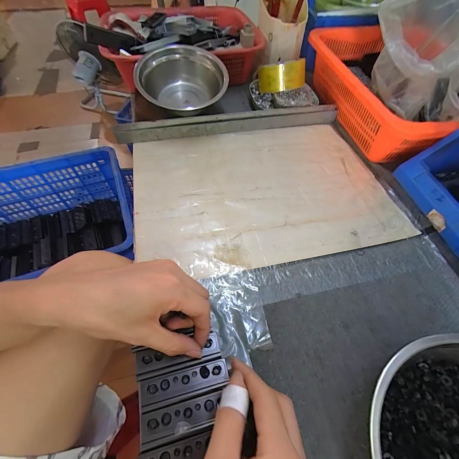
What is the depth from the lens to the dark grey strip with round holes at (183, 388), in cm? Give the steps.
Opposite edges: (139, 398), (228, 370)
True size parallel to the image plane ≈ 9.7 cm
Apparent size = √((228 - 139)² + (398 - 370)²) = 93 px
Focal length ≈ 230 px
Distance = focal length · true size / apparent size = 230 · 9.7 / 93 = 24.0 cm
